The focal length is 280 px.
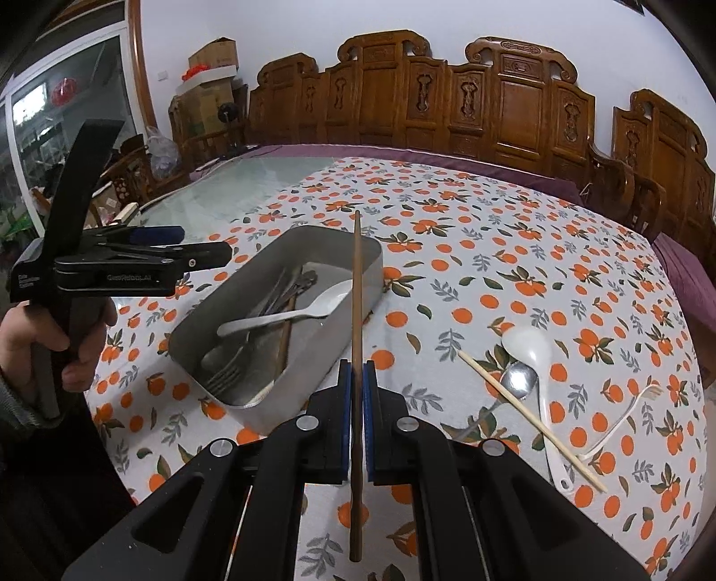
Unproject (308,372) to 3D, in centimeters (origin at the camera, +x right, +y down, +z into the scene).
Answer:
(-3.5, 5.3, 19.8)

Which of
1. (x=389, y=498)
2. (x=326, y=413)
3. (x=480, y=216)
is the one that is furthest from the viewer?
(x=480, y=216)

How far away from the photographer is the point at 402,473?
0.214 ft

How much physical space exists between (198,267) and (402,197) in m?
0.399

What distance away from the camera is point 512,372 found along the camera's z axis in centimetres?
19.5

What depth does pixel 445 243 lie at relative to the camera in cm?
35.5

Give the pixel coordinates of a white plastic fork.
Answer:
(619, 422)

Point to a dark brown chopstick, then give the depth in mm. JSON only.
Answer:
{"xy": [357, 291], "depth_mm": 151}

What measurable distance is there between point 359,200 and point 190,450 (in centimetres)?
45.1

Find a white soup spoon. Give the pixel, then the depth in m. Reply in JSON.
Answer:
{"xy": [533, 353], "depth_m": 0.197}

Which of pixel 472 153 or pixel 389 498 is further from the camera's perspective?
pixel 472 153

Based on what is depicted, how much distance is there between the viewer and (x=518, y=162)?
0.925 m

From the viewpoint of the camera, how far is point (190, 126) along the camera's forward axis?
1421 millimetres

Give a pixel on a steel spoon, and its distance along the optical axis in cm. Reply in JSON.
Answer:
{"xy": [515, 385], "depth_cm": 18.7}

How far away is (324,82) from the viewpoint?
3.962 feet

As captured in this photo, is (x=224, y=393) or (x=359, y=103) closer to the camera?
(x=224, y=393)

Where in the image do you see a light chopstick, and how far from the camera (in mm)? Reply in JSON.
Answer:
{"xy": [528, 411], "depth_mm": 176}

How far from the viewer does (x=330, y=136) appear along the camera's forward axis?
1.356 m

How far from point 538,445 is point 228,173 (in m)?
0.995

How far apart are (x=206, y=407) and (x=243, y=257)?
23.1 centimetres

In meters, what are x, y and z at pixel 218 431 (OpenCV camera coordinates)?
(-0.116, 0.109, 0.191)

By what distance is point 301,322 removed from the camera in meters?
0.271
